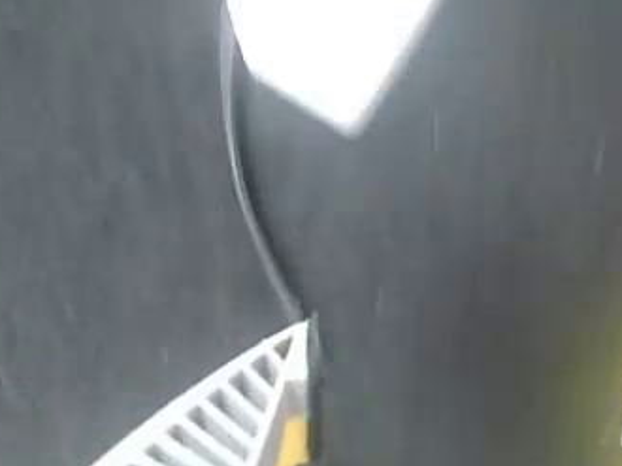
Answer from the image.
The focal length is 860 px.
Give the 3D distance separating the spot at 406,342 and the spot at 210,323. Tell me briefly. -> About 4.0 centimetres.
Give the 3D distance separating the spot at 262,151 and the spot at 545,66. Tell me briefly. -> About 6.3 centimetres.
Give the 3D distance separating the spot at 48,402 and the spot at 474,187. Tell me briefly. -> About 9.7 centimetres.
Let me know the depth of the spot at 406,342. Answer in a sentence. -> It's 17.5 centimetres away.
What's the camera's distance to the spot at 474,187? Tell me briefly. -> Somewhere near 17.8 centimetres.
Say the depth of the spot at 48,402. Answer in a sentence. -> It's roughly 17.9 centimetres from the lens.
